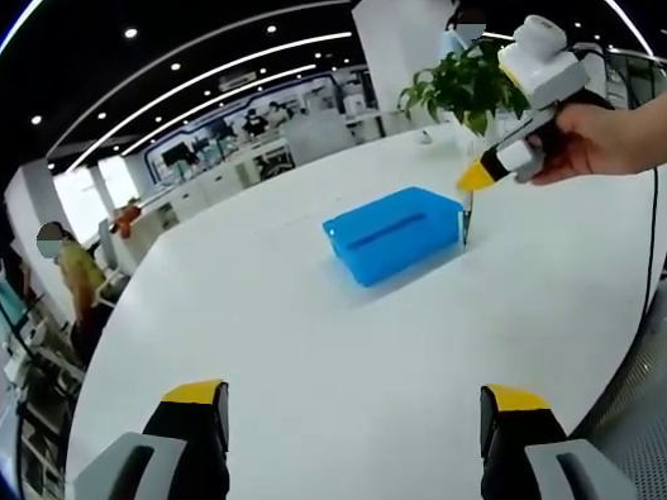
<question>How much deeper does the point at (191, 129) sit in the image than the point at (411, 212)? Answer in a sentence.</question>
<answer>Taking the point at (411, 212) as the reference, the point at (191, 129) is farther away by 165.3 inches.</answer>
<question>What distance is the point at (147, 323) from the camera at? Answer in a sentence.</question>
<answer>The camera sees the point at (147, 323) at a depth of 16.6 inches.</answer>
<question>What's farther from the viewpoint: the point at (392, 468) or the point at (189, 361)? Answer in a sentence.</question>
<answer>Of the point at (392, 468) and the point at (189, 361), the one sitting further away is the point at (189, 361).</answer>
<question>distance from the point at (176, 408) to the point at (392, 468)? Answer in a sentence.</question>
<answer>From the point at (176, 408) to the point at (392, 468) it is 6.2 inches.</answer>
